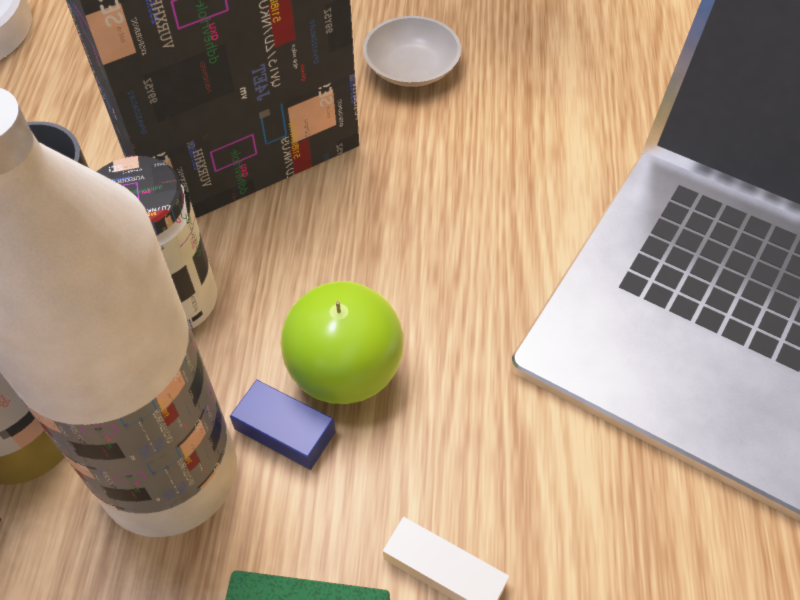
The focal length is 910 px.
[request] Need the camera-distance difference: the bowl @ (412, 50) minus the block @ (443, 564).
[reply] 263 millimetres.
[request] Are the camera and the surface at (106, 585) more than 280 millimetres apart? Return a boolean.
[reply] True
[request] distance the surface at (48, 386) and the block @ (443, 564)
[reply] 251 millimetres.
